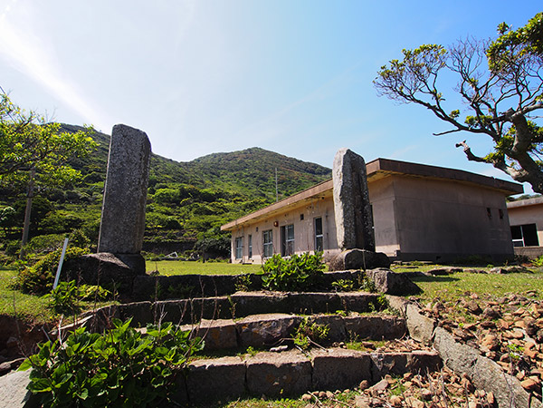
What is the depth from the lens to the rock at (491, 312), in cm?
313.5
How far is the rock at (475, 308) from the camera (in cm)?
329.8
